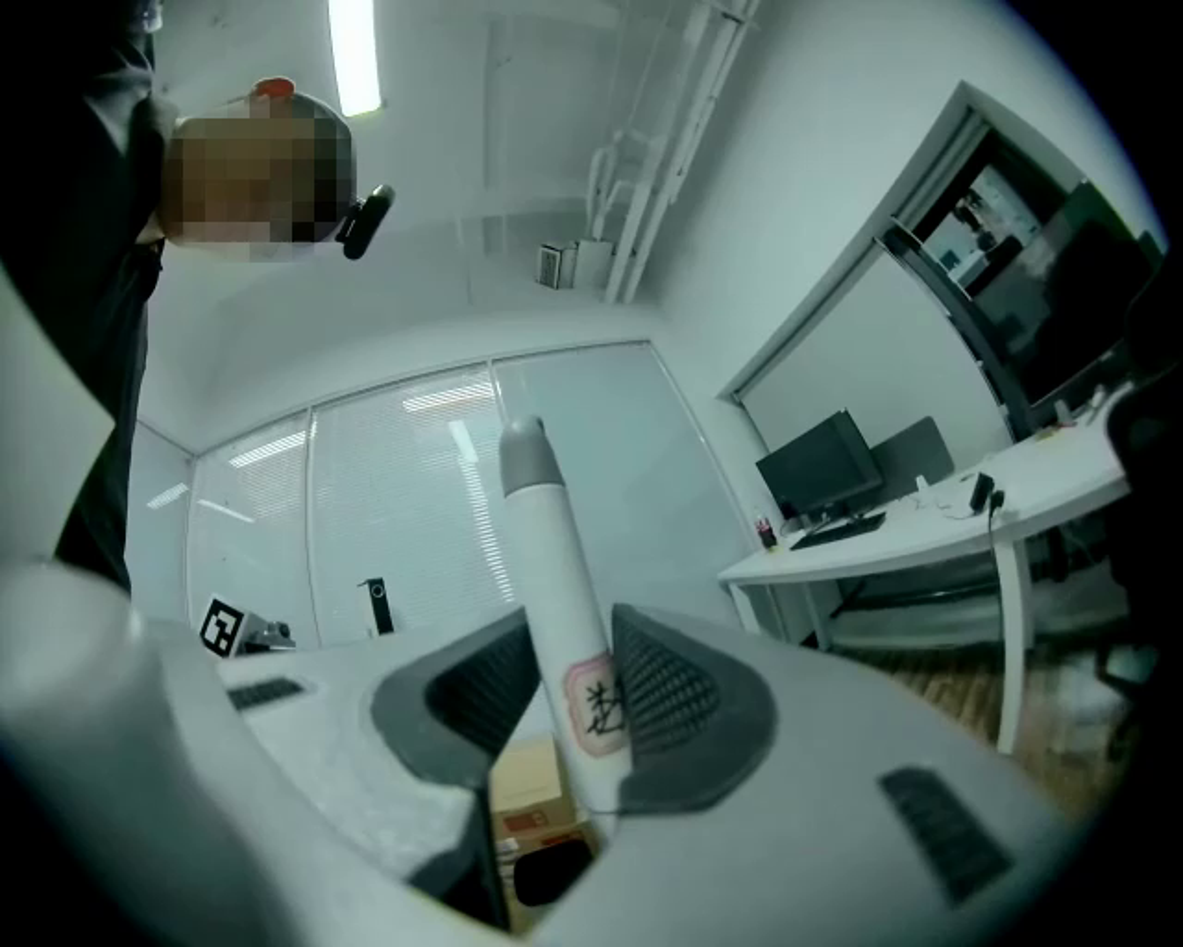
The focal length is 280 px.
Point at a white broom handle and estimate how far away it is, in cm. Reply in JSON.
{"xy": [553, 594], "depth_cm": 8.5}
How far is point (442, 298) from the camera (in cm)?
171.3
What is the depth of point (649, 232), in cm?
148.6
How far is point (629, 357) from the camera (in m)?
1.819
